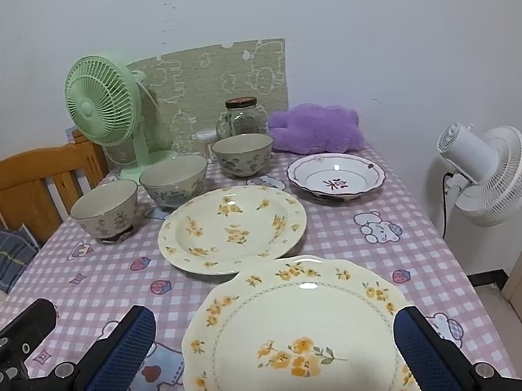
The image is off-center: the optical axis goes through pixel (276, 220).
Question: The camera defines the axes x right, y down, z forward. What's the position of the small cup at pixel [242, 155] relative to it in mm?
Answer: (-59, -130, 505)

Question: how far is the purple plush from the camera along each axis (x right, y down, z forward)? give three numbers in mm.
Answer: (72, -227, 625)

